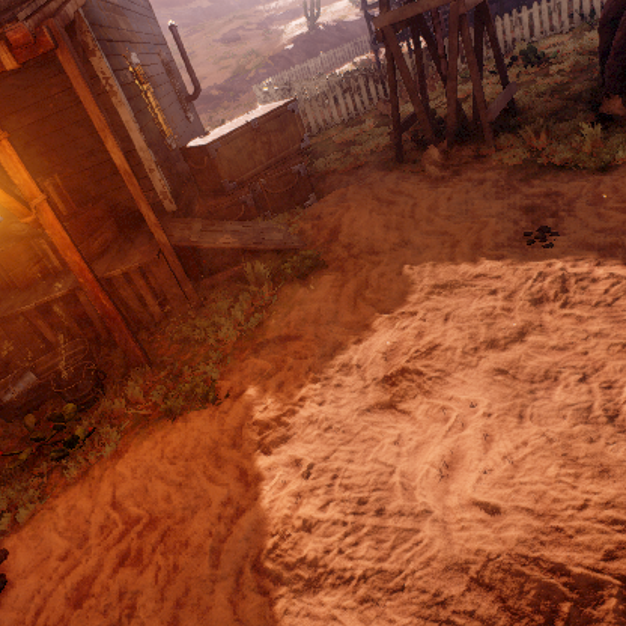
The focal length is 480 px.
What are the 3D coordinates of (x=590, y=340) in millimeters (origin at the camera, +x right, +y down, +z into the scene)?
(2133, 213, 3852)

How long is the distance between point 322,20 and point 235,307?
3399cm

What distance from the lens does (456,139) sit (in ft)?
25.3

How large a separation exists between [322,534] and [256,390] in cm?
180

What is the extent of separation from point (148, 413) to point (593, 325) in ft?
13.8

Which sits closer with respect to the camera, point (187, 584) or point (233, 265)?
point (187, 584)

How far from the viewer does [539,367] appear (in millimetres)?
3794

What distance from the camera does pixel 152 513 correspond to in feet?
12.5

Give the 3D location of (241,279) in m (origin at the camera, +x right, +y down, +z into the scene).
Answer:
(-1.04, -0.49, 6.84)

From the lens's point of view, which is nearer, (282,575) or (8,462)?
(282,575)

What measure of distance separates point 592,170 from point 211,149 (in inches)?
212

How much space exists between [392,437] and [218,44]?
3957 cm

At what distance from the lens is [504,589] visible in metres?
2.60

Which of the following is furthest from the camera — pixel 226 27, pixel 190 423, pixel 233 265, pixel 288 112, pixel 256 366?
pixel 226 27

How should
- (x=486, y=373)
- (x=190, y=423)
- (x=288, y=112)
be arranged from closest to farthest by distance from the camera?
1. (x=486, y=373)
2. (x=190, y=423)
3. (x=288, y=112)

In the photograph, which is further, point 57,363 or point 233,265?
point 233,265

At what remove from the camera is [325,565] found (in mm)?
3018

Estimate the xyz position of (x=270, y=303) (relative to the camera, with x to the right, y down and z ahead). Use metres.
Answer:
(-0.56, -0.13, 6.11)

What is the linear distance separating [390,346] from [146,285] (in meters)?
3.43

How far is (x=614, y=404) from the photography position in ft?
10.9

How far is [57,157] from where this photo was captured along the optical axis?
708 centimetres

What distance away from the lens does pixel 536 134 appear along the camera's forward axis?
7598 mm

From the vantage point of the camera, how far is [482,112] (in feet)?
25.5
